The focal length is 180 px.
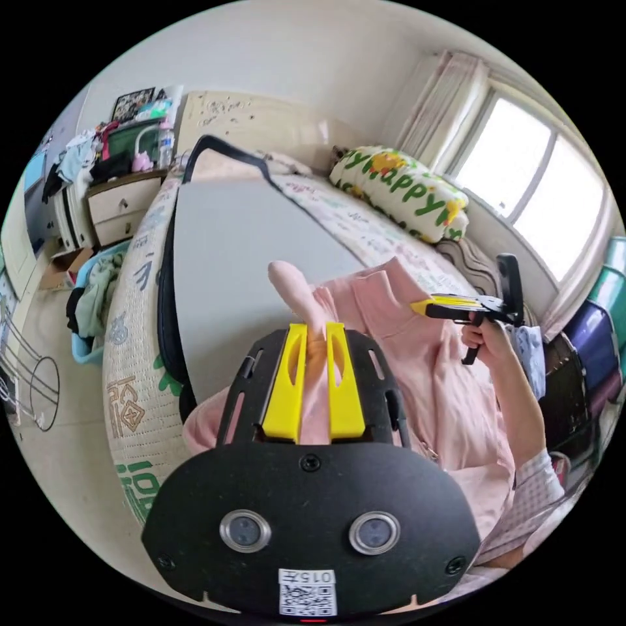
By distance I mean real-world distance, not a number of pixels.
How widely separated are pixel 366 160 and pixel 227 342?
142.7 centimetres

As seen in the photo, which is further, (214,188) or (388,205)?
(388,205)

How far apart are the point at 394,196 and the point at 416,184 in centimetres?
17.4

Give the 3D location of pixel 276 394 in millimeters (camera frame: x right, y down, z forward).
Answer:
(-17, 33, 73)

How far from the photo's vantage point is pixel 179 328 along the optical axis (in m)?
0.21

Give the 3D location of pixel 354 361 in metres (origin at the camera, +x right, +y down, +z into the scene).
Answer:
(0.019, 0.022, 0.090)

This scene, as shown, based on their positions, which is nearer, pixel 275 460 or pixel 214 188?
pixel 275 460

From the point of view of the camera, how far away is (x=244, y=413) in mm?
64

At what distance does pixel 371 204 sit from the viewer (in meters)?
1.14

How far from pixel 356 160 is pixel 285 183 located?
1.942 ft

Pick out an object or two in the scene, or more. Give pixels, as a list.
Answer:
- headboard (261, 120)

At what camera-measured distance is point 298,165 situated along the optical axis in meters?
1.02

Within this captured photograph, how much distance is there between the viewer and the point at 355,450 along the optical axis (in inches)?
1.88

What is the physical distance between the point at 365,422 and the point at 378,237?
792 mm

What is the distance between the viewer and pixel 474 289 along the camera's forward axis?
924mm

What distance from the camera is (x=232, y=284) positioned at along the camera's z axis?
294mm

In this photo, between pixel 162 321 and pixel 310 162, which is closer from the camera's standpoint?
pixel 162 321

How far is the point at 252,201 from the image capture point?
1.850ft
